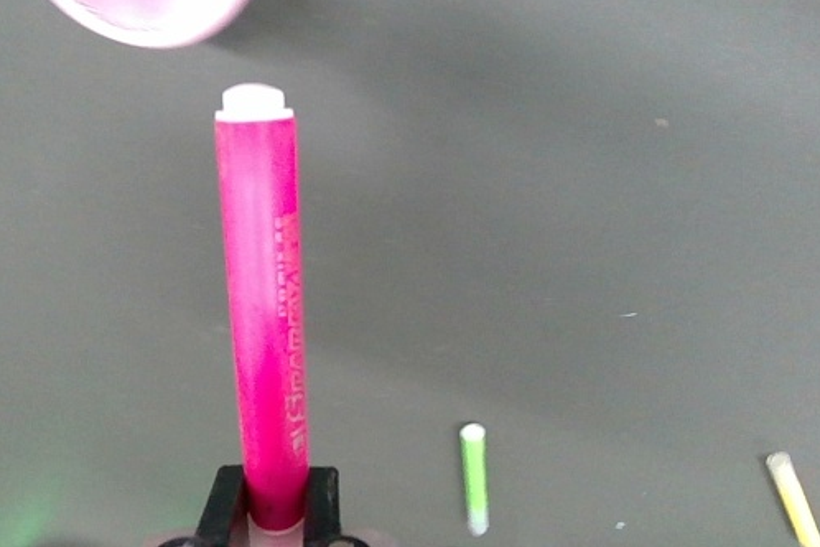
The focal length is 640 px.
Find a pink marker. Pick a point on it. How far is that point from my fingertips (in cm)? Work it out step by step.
Where the fingertips would meet: pixel (279, 531), depth ~ 16.4 cm
Pink marker: pixel (254, 122), depth ~ 11.4 cm
Ahead = object depth - fingertip depth = 11.4 - 16.4 = -5.0 cm
Right of the fingertips ~ -0.1 cm
Down from the fingertips ~ -9.2 cm
Total distance = sqrt(ahead**2 + right**2 + down**2) = sqrt((-5.0)**2 + (-0.1)**2 + (-9.2)**2) = 10.5 cm
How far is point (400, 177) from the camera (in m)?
0.380
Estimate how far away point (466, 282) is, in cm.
42.1
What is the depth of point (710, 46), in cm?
32.7
